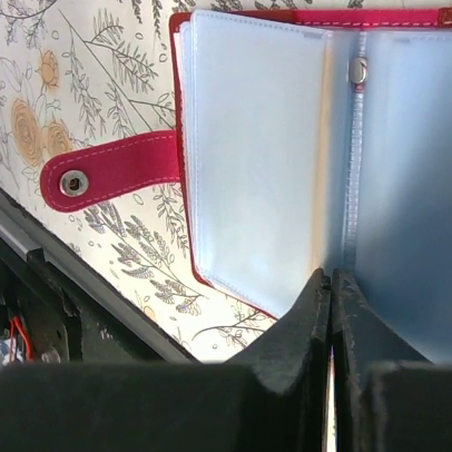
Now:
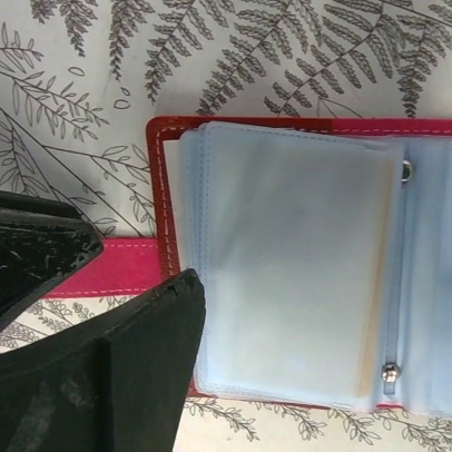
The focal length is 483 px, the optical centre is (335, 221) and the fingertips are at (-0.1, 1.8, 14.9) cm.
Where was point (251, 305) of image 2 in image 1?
[227, 198]
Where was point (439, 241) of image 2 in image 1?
[383, 149]
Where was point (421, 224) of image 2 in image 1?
[369, 128]
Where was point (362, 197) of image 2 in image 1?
[305, 90]
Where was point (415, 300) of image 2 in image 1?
[362, 213]
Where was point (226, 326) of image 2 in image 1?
[212, 218]
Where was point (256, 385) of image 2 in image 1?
[230, 279]
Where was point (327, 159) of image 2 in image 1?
[276, 48]
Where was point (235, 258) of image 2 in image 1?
[216, 149]
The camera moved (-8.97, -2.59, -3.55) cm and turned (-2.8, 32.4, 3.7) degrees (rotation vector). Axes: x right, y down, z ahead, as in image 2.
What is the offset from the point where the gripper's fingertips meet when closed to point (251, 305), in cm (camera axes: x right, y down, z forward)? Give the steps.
Same point in image 1: (227, 198)
Lens distortion: small
Corrected for the turn = (227, 198) rotated by (2.8, -32.4, -3.7) degrees = (-152, 181)
Parallax in x = -152 - 251 = -403 px
Pixels from centre = -152 - 335 = -487 px
Depth = (focal length * move right - pixels from centre * move ahead) / parallax = (483 * (-8.97) - (-487) * (-3.55)) / (-403) = (-4332.51 - 1728.85) / (-403) = -6061.36 / (-403) = 15.0 cm
Right of the camera = (x - centre x) * depth / focal length = (251 - 335) * 15.0 / 483 = -2.6 cm
Down from the camera = (y - centre y) * depth / focal length = (305 - 221) * 15.0 / 483 = 2.6 cm
Offset = (right, down, depth) - fingertips = (-2.6, 2.6, 15.0) - (-0.1, 1.8, 14.9) = (-2.5, 0.8, 0.1) cm
Is that point where the fingertips would close? maybe
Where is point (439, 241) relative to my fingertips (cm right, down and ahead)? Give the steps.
Same point in image 1: (383, 149)
Lens distortion: small
Corrected for the turn = (383, 149) rotated by (2.8, -32.4, -3.7) degrees = (84, 121)
Parallax in x = 84 - 439 = -355 px
Pixels from centre = 84 - 335 = -251 px
Depth = (focal length * move right - pixels from centre * move ahead) / parallax = (483 * (-8.97) - (-251) * (-3.55)) / (-355) = (-4332.51 - 891.05) / (-355) = -5223.56 / (-355) = 14.7 cm
Right of the camera = (x - centre x) * depth / focal length = (439 - 335) * 14.7 / 483 = 3.2 cm
Down from the camera = (y - centre y) * depth / focal length = (241 - 221) * 14.7 / 483 = 0.6 cm
Offset = (right, down, depth) - fingertips = (3.2, 0.6, 14.7) - (-0.1, 1.8, 14.9) = (3.3, -1.2, -0.2) cm
Is that point where the fingertips would close? maybe
